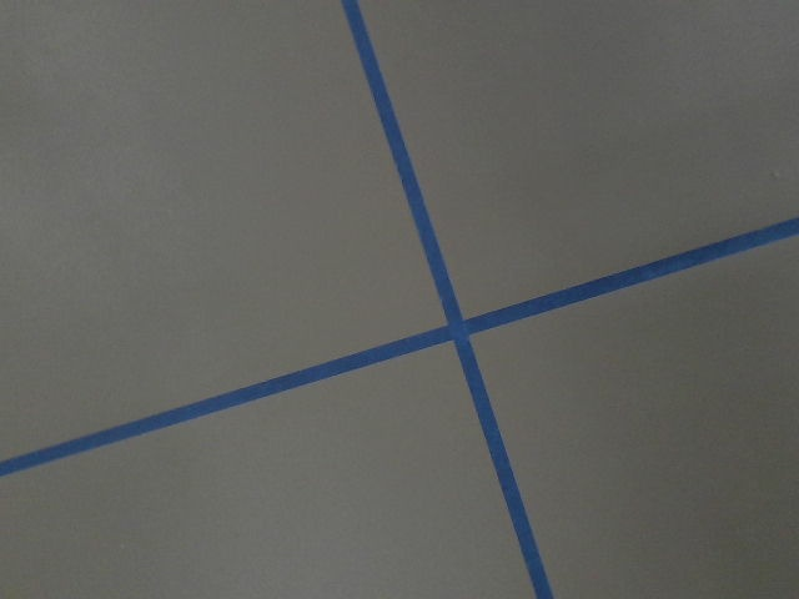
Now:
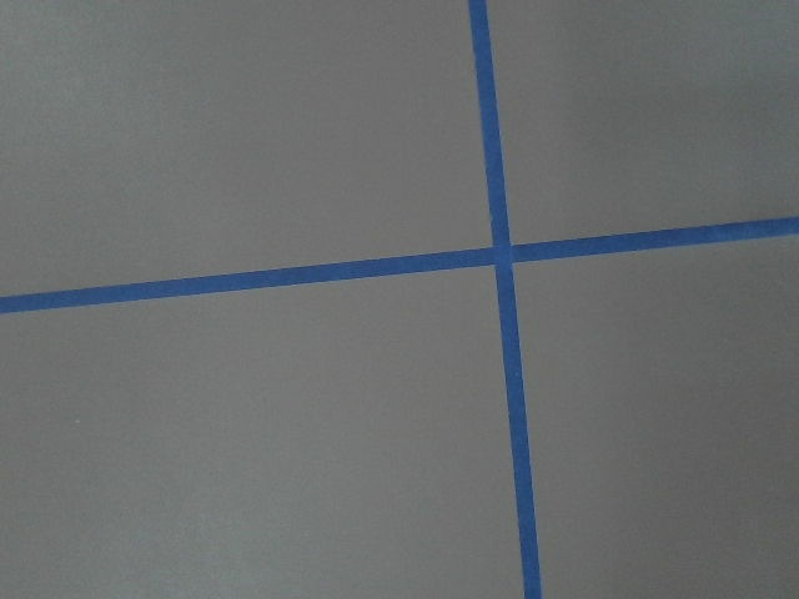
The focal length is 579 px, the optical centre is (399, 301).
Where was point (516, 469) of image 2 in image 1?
[513, 522]
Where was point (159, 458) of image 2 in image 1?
[199, 565]
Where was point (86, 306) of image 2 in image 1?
[115, 443]
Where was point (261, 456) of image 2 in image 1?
[285, 548]
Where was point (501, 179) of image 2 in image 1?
[442, 264]
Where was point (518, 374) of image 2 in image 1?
[496, 434]
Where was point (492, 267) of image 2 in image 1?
[451, 343]
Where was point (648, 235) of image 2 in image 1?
[584, 286]
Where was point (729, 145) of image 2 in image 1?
[640, 191]
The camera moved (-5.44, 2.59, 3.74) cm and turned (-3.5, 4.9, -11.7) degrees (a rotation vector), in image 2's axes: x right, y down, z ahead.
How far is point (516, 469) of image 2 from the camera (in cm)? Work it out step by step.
Same point in image 1: (513, 522)
Lens distortion: small
With the camera's turn undone = (513, 522) rotated by (3.5, -4.9, 11.7) degrees = (419, 493)
Shift in x = 419 − 516 = -97 px
Pixels from centre = 419 − 399 = 20 px
Depth = (focal length × move right − pixels from centre × move ahead) / shift = (579 × (-5.44) − 20 × 3.74) / (-97) = (-3149.76 − 74.8) / (-97) = -3224.56 / (-97) = 33.2 cm
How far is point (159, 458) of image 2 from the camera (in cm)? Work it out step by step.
Same point in image 1: (199, 565)
Lens distortion: small
With the camera's turn undone = (199, 565) rotated by (3.5, -4.9, 11.7) degrees = (100, 481)
Shift in x = 100 − 159 = -59 px
Pixels from centre = 100 − 399 = -299 px
Depth = (focal length × move right − pixels from centre × move ahead) / shift = (579 × (-5.44) − (-299) × 3.74) / (-59) = (-3149.76 − (-1118.26)) / (-59) = -2031.5 / (-59) = 34.4 cm
